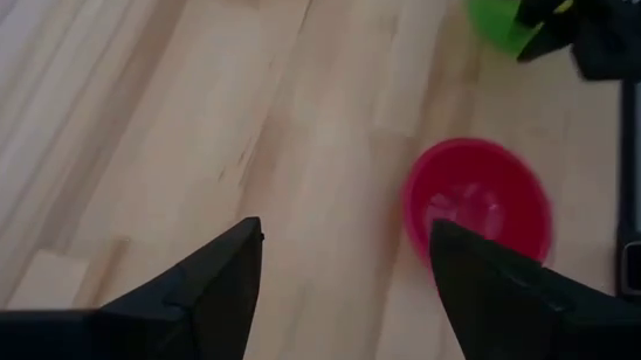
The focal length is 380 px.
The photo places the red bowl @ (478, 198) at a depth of 32.7 cm.
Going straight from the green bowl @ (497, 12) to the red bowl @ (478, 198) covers 17.9 cm.
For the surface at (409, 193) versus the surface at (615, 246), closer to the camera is the surface at (409, 193).
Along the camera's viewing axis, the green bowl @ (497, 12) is 35.4 cm out.
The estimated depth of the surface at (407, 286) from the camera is 31.1 cm.
